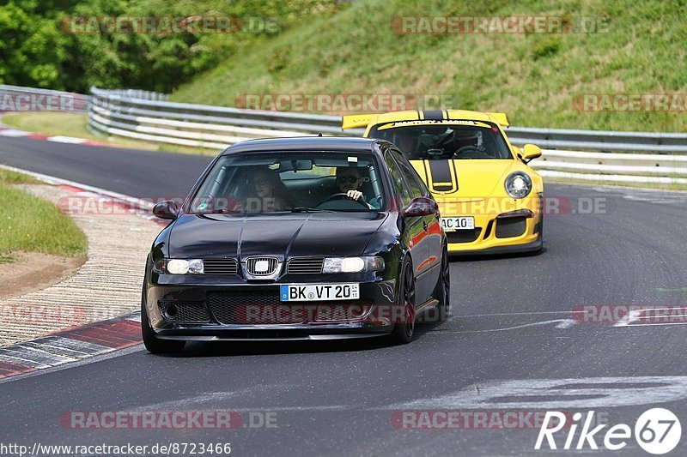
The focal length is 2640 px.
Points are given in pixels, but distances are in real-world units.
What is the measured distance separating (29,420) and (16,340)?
203 inches

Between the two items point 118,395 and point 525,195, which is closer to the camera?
point 118,395

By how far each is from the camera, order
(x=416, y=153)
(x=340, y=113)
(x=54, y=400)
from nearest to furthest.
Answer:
(x=54, y=400)
(x=416, y=153)
(x=340, y=113)

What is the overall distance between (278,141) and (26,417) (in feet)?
21.1

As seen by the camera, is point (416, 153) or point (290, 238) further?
point (416, 153)

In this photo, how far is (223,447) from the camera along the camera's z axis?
11.6m

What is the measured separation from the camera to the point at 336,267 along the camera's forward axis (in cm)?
1620

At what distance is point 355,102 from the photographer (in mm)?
76812

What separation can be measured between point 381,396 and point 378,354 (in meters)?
2.80

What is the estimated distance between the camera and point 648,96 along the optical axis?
63875 millimetres

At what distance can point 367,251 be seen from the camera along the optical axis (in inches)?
647

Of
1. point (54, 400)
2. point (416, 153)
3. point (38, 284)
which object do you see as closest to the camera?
point (54, 400)

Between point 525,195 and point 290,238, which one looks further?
point 525,195

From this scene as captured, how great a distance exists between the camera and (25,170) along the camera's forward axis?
154 ft

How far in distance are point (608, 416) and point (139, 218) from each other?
2165 centimetres

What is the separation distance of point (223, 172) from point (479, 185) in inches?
310

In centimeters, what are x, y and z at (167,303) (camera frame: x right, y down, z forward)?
(-110, 47, 1653)

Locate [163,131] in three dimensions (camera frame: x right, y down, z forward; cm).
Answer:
(-429, -231, 6291)

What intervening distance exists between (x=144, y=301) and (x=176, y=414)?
377 centimetres

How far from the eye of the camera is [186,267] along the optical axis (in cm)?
1647

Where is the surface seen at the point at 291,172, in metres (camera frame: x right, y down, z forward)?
(-0.37, -0.40, 18.81)

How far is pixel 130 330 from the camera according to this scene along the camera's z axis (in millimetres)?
19266

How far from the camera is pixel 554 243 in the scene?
1161 inches
